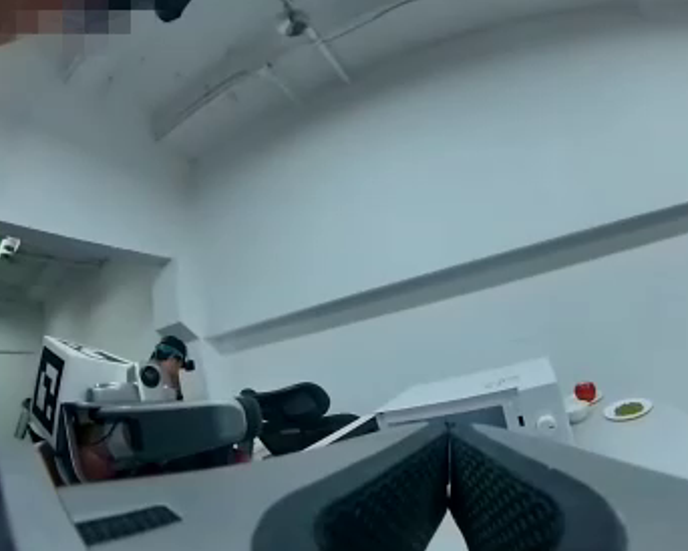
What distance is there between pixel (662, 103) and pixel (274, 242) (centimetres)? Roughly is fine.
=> 271 centimetres
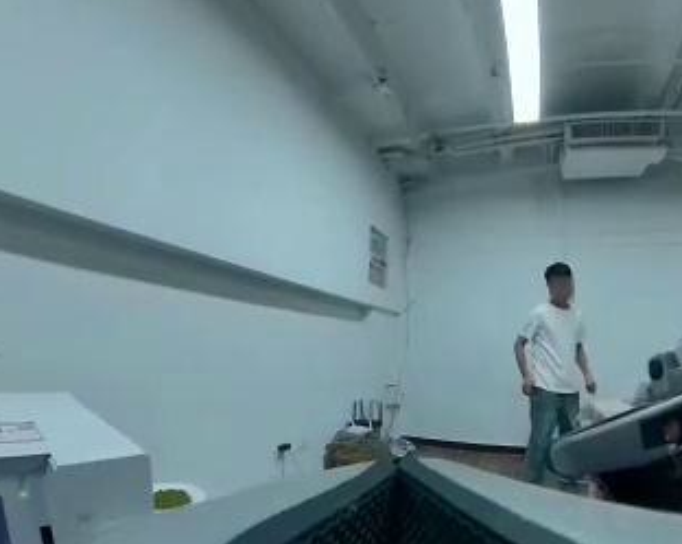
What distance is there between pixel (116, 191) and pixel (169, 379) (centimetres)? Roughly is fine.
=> 83 centimetres
